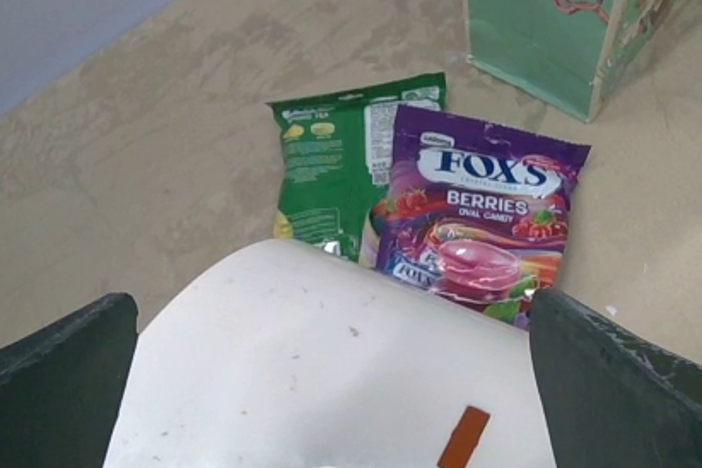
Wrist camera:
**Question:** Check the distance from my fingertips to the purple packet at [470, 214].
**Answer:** Approx. 30.0 cm.

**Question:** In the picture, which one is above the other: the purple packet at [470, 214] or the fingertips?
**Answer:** The purple packet at [470, 214].

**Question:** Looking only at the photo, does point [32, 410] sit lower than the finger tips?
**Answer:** Yes.

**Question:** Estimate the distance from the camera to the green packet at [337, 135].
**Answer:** Approx. 50.1 cm.

